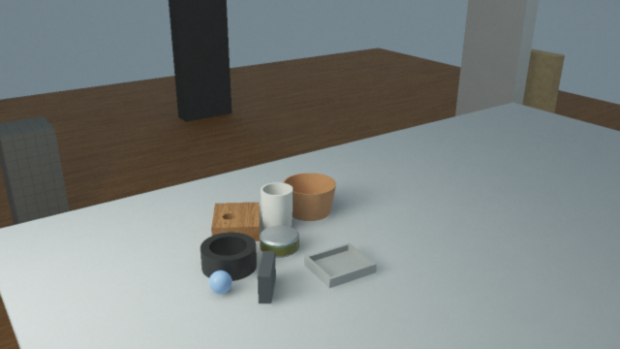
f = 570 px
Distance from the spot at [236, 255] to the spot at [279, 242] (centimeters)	10.8 centimeters
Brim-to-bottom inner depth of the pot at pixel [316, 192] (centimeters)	7.2 centimeters
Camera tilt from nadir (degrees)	67 deg
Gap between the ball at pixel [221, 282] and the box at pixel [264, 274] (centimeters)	5.4 centimeters
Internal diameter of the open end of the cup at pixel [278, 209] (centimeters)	6.3 centimeters
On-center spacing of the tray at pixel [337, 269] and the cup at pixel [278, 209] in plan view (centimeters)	21.7 centimeters
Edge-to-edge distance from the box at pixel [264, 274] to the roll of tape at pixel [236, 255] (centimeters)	2.7 centimeters
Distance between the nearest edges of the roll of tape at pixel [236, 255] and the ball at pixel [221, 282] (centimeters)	1.3 centimeters
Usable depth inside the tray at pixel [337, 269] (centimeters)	1.4 centimeters
